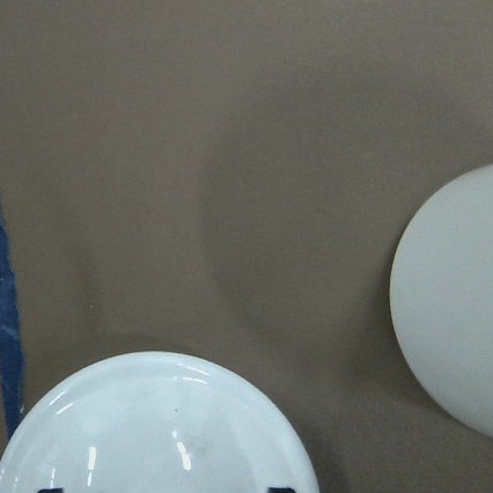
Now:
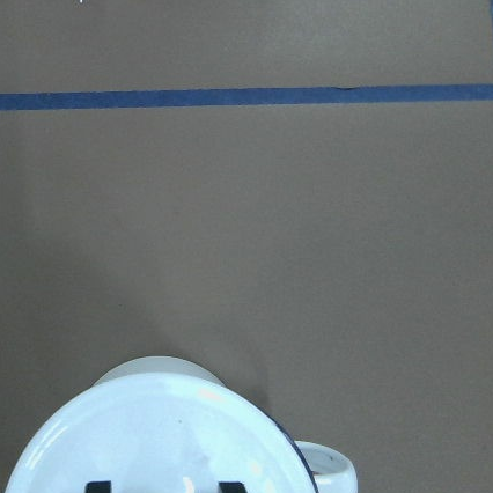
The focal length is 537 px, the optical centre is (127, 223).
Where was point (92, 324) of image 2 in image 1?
[390, 130]
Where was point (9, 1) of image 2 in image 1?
out of view
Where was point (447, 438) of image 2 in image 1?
out of view
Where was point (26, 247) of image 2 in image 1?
[272, 32]
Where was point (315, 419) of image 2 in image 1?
out of view
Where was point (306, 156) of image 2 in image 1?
out of view
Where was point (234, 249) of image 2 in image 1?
out of view
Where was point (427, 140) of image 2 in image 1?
out of view
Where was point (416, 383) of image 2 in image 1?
out of view
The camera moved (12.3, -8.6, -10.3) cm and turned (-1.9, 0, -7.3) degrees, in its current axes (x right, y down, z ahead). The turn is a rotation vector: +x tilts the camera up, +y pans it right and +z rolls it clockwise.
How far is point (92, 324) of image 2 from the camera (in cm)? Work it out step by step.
Match in image 1: (390, 130)
Lens distortion: small
Without the rotation = (390, 130) rotated by (1.9, 0, 7.3) degrees = (402, 146)
Disparity in x = 402 - 92 = 310 px
Pixels from centre = 402 - 127 = 275 px
Depth = (focal length * move right - pixels from centre * move ahead) / disparity = (537 * 12.3 - 275 * (-10.3)) / 310 = (6605.1 - (-2832.5)) / 310 = 9437.6 / 310 = 30.4 cm
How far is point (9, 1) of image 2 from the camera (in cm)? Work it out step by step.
Match in image 1: out of view, so can't triangulate
Estimated depth ~ 31.7 cm
